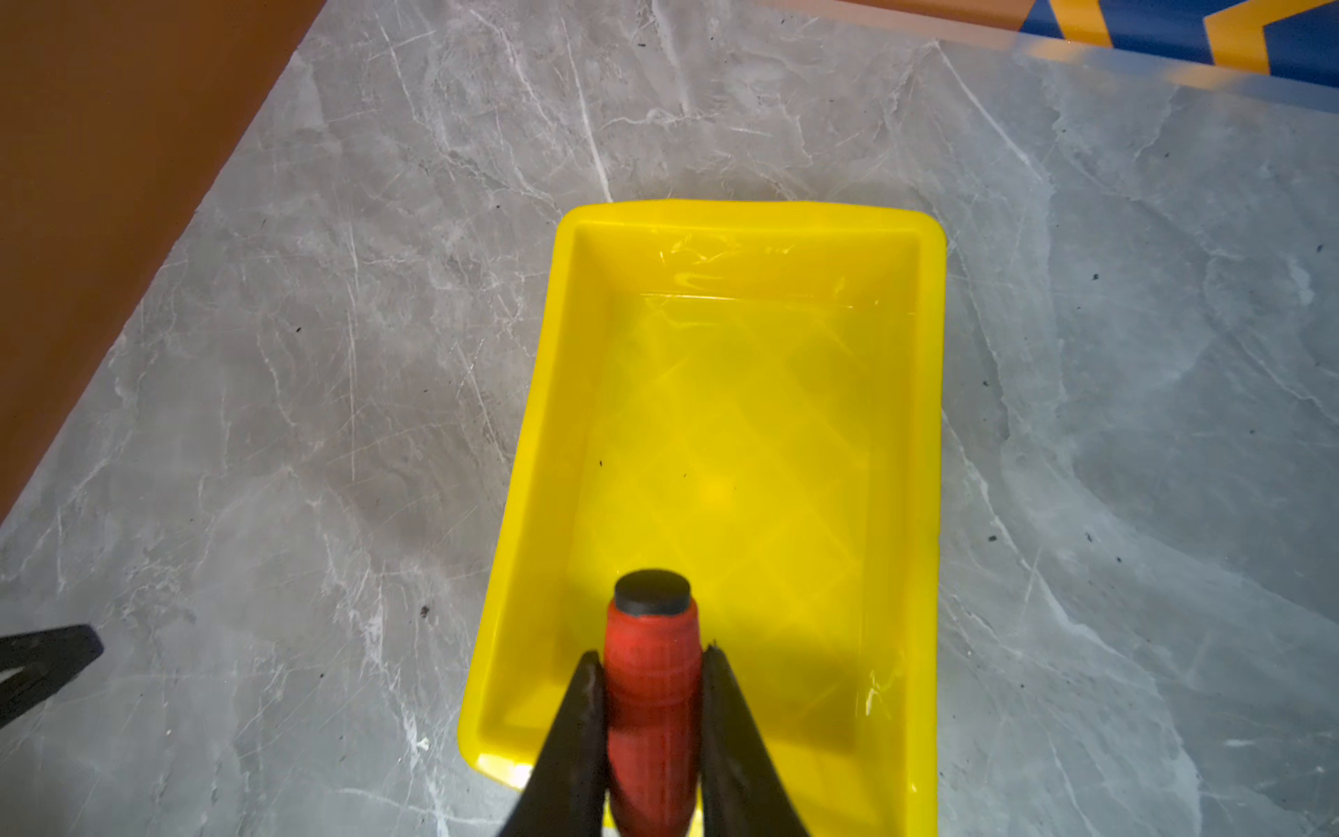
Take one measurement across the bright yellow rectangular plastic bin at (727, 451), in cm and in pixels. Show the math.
Real size ≈ 17.7 cm
Opposite edges: (505, 514), (938, 521)
Size in pixels = √((938 - 505)² + (521 - 514)²) = 433 px
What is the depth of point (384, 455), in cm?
31.7
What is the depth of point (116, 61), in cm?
36.9
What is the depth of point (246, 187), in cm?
40.8
